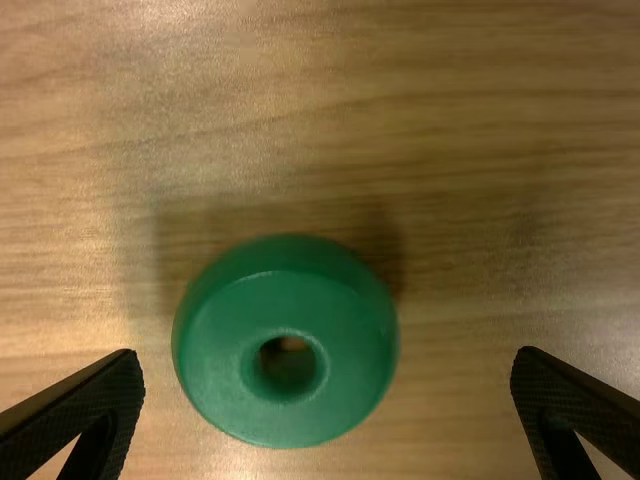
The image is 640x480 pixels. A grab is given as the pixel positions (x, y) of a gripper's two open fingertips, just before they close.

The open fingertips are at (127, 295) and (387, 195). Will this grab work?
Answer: No

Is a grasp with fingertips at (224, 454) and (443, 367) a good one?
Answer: No

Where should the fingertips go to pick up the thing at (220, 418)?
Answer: [[136, 321], [428, 336]]

